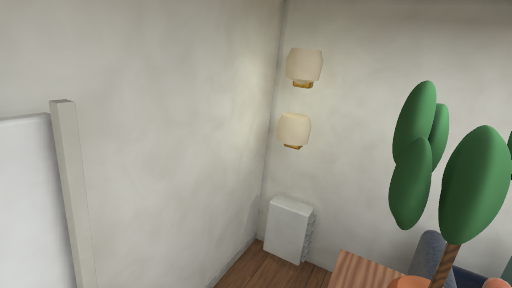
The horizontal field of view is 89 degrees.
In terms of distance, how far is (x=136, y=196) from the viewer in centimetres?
146.4

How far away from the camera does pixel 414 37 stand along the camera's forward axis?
204.7 cm

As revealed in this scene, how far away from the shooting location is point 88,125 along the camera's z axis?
3.718ft

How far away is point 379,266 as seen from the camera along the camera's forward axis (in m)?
1.834

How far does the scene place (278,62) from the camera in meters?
2.619

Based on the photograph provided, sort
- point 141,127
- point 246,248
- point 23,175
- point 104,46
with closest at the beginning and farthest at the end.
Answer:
point 23,175 → point 104,46 → point 141,127 → point 246,248

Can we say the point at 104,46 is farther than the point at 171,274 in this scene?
No

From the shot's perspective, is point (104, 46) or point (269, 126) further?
point (269, 126)

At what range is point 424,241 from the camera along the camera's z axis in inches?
80.21

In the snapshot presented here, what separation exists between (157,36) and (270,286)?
96.73 inches

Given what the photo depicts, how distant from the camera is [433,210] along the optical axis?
2.277 m

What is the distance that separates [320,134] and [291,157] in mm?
409

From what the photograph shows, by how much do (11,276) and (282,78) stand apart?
7.706 feet

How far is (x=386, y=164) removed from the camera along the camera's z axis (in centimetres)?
236.8

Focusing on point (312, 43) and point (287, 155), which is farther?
point (287, 155)

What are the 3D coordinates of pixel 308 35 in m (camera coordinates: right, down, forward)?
(0.483, -0.997, 2.420)

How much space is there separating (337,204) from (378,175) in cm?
51.3

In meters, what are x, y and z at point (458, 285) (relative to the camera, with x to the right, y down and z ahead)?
(1.633, 1.141, 2.123)

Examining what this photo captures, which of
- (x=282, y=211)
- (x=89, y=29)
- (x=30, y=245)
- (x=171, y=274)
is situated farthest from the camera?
(x=282, y=211)

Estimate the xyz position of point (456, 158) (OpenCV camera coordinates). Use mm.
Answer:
(589, 43, 773)

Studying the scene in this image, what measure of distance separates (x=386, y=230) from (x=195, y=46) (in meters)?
2.333

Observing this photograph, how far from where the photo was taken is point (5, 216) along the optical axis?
75.6 cm

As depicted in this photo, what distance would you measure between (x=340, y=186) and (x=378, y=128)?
67.8 centimetres
